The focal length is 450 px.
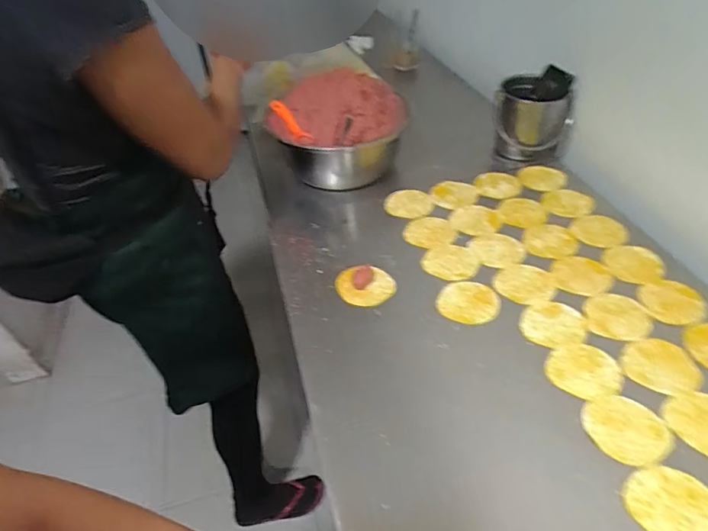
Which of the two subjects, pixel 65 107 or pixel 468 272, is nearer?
pixel 65 107

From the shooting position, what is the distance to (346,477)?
0.491m

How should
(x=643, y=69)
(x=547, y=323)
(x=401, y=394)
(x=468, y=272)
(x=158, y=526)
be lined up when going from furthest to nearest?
(x=643, y=69)
(x=468, y=272)
(x=547, y=323)
(x=401, y=394)
(x=158, y=526)

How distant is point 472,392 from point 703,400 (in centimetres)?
26.5

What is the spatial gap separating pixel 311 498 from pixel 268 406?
0.297 metres

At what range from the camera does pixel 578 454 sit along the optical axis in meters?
0.498

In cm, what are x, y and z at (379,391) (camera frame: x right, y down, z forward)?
(3.2, 15.9, 56.6)

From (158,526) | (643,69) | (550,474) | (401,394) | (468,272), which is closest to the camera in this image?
(158,526)

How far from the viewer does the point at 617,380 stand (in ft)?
1.818

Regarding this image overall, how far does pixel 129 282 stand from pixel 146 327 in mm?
123

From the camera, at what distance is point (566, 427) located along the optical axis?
51.7 centimetres

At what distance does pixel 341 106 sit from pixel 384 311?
394mm

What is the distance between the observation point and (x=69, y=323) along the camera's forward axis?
57.67 inches

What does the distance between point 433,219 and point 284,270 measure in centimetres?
27.7

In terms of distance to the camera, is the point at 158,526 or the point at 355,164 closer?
the point at 158,526

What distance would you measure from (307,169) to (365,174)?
11.4cm

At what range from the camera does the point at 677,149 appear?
33.71 inches

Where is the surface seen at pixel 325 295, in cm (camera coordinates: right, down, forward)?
(-4.4, 4.6, 69.1)

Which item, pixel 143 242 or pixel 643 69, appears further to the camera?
pixel 643 69

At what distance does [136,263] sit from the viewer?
70.3 cm

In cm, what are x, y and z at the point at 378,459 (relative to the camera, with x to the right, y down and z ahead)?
(2.7, 22.0, 50.8)

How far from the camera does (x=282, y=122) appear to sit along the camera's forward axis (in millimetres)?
838

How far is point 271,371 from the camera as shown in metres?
1.355
